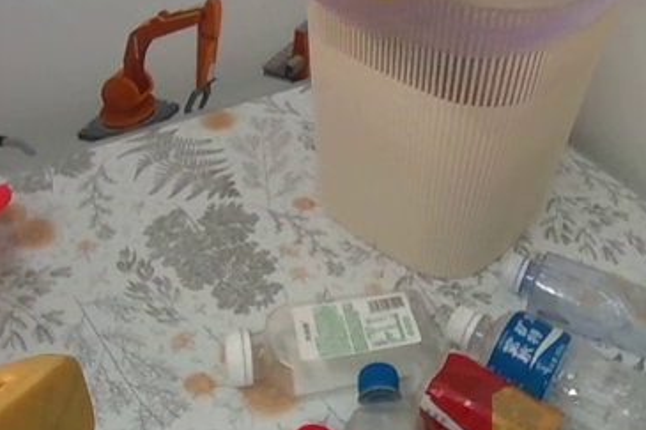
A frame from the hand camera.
Prompt: Do I correct left or right to get aligned with the tall tapered beige bin at (464, 137)? Use a full sentence.
Response: To line up with the tall tapered beige bin at (464, 137), the gripper must shift right.

Prompt: Looking down the gripper's axis, how far ahead of the tips is the tall tapered beige bin at (464, 137)? Roughly is fine. Use a full sentence.
Response: In the gripper's forward direction, the gap from the tips to the tall tapered beige bin at (464, 137) measures 41 cm.

